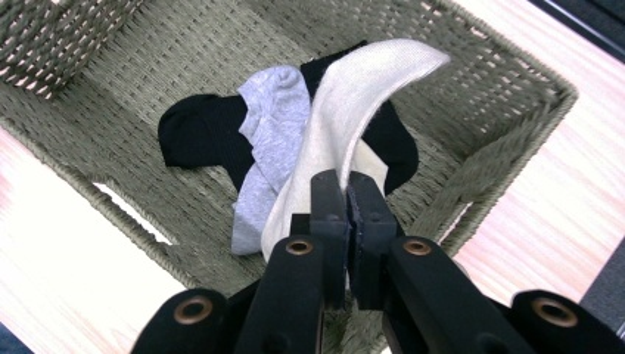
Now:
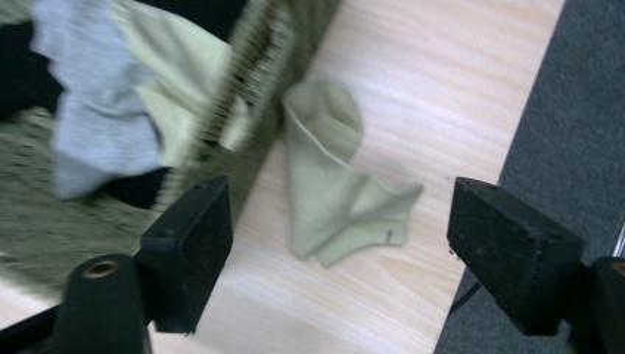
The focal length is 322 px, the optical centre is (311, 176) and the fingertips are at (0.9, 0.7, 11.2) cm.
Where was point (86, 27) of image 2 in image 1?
[280, 122]
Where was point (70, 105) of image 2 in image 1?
[261, 186]
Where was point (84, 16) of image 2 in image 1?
[280, 112]
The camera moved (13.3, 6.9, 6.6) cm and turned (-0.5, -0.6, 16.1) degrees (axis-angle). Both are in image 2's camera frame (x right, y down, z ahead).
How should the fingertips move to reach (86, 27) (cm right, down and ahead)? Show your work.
Same point in image 1: (280, 122)
Lens distortion: small
Without the rotation = (280, 122) rotated by (0.5, 0.6, -16.1) degrees = (269, 129)
Parallax in x = 269 − 86 = 183 px
Pixels from centre = 269 − 311 = -42 px
Depth = (focal length × move right − pixels from centre × move ahead) ÷ parallax = (322 × 13.3 − (-42) × 6.6) ÷ 183 = (4282.6 − (-277.2)) ÷ 183 = 4559.8 ÷ 183 = 24.9 cm
Right of the camera ≈ -17.7 cm
Down from the camera ≈ -11.7 cm
From the fingertips = (right, down, depth) − fingertips = (-17.7, -11.7, 24.9) − (0.9, 0.7, 11.2) = (-18.6, -12.4, 13.7) cm
Between the fingers? no
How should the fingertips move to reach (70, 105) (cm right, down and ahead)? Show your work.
Same point in image 1: (261, 186)
Lens distortion: small
Without the rotation = (261, 186) rotated by (0.5, 0.6, -16.1) degrees = (269, 196)
Parallax in x = 269 − 70 = 199 px
Pixels from centre = 269 − 311 = -42 px
Depth = (focal length × move right − pixels from centre × move ahead) ÷ parallax = (322 × 13.3 − (-42) × 6.6) ÷ 199 = (4282.6 − (-277.2)) ÷ 199 = 4559.8 ÷ 199 = 22.9 cm
Right of the camera ≈ -17.4 cm
Down from the camera ≈ -5.1 cm
From the fingertips = (right, down, depth) − fingertips = (-17.4, -5.1, 22.9) − (0.9, 0.7, 11.2) = (-18.3, -5.8, 11.7) cm
Between the fingers? no
